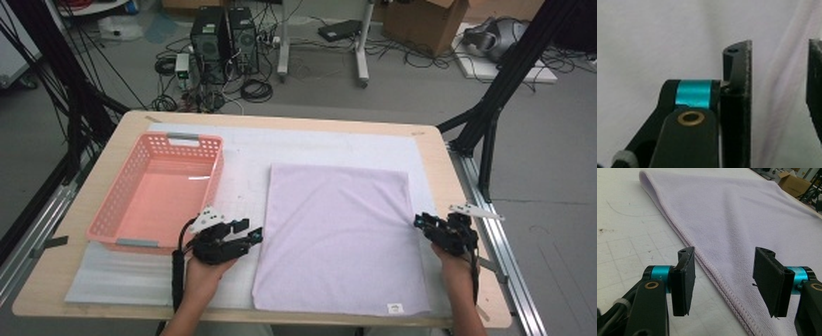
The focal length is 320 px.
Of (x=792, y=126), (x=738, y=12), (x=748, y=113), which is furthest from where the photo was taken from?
(x=738, y=12)

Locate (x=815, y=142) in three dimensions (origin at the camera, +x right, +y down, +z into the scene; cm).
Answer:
(4.1, 2.3, 11.9)

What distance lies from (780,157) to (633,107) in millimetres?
71

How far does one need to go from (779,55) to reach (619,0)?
10.8 cm

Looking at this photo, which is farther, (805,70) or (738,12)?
(738,12)

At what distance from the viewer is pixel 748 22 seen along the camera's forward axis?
0.159m

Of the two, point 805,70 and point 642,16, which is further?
point 642,16

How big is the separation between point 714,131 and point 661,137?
0.010 meters

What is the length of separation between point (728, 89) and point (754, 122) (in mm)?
57

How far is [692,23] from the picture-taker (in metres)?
0.170

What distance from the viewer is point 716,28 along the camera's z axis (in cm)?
16.3

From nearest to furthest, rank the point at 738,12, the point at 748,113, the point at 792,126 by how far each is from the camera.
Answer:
the point at 748,113
the point at 792,126
the point at 738,12

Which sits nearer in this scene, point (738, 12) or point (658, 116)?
point (658, 116)

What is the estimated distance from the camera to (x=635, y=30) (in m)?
0.178

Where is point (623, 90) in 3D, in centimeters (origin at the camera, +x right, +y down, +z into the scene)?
(-4.0, 0.3, 15.8)

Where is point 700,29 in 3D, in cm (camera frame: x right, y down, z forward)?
(-0.4, -2.9, 16.5)

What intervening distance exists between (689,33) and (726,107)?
3.79 inches

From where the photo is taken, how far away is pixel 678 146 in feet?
0.205

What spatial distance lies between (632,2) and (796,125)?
0.124 m

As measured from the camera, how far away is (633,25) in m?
0.181

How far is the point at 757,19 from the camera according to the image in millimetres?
159

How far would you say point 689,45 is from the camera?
0.532 ft

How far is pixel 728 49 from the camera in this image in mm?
95
